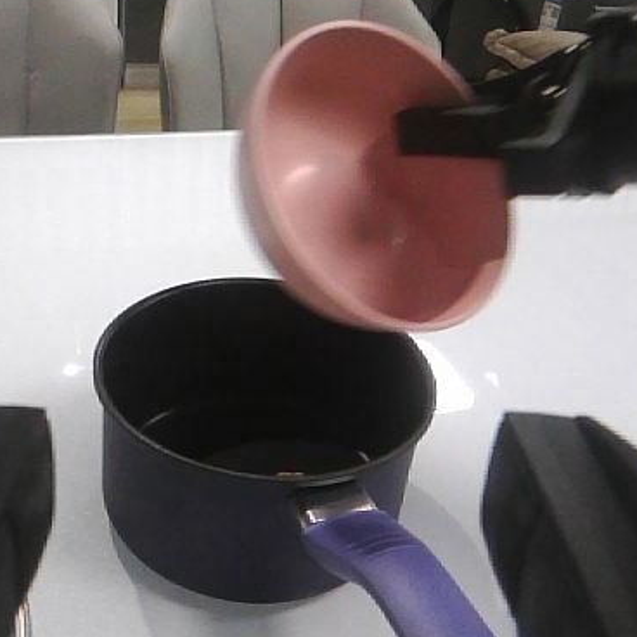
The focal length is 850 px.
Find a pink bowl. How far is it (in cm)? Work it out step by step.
Position in the image: (385, 238)
Edges: (374, 25), (374, 328)
Size in the image = 328 − 25 = 303 px
Actual size ≈ 13.0 cm
Distance = focal length × actual size / size in the image = 850 × 13.0 / 303 = 36.5 cm
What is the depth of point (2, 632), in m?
0.09
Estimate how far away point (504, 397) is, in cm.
56.3
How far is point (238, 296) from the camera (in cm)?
49.0
